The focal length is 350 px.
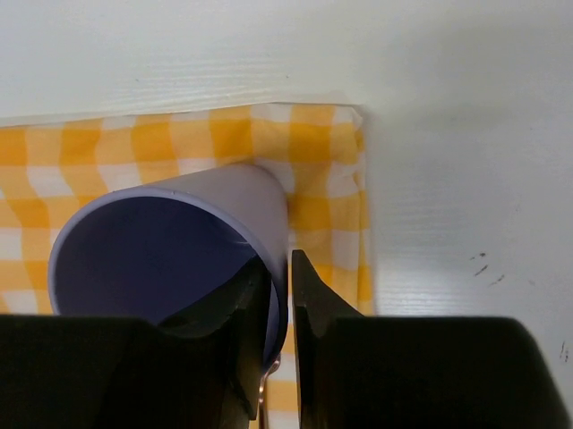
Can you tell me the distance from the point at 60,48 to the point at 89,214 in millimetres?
174

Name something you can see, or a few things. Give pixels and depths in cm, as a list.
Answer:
- cup [161,259]: 18.0 cm

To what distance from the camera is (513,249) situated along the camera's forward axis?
9.18 inches

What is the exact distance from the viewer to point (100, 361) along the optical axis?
31mm

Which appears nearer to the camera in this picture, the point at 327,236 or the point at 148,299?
the point at 148,299

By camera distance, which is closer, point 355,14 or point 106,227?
point 106,227

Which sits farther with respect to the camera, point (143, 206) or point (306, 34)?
point (306, 34)

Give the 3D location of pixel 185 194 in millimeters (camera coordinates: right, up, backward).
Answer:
(-35, 6, -112)

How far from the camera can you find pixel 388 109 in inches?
8.66

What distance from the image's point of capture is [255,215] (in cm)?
13.7

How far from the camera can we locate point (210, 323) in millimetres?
73

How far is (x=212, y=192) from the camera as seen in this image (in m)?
0.13

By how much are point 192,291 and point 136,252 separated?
38mm

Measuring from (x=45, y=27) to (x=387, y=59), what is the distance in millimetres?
223

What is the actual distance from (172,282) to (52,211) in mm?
140

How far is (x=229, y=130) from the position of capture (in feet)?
0.72

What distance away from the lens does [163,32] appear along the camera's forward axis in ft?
0.73

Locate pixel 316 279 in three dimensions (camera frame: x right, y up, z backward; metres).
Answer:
(0.007, -0.020, -0.107)
